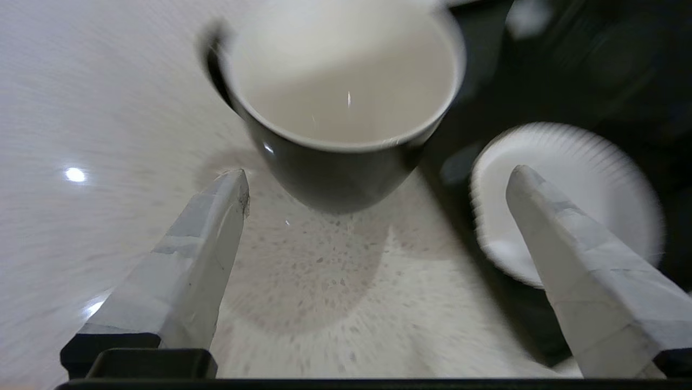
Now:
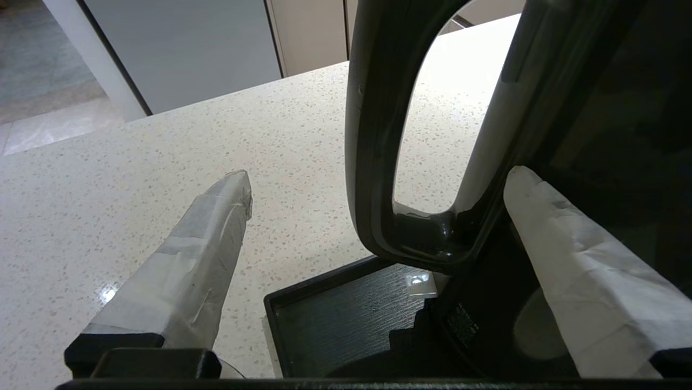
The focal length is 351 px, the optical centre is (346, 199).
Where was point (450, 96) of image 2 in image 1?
out of view
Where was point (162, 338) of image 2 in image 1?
on the gripper
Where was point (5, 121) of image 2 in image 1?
out of view
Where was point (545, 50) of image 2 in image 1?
moved
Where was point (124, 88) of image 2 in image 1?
out of view
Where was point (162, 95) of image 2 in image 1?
out of view
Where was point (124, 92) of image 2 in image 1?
out of view
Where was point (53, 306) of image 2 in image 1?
[101, 53]
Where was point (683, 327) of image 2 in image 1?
on the gripper
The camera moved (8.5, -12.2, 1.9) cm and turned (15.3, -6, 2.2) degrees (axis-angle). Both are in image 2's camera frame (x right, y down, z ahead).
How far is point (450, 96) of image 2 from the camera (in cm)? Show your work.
Same point in image 1: out of view, so can't triangulate
Depth by eye ~ 44.0 cm
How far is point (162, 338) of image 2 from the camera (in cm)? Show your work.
Same point in image 1: it moves with the camera, so can't triangulate
Depth by eye ~ 6.9 cm
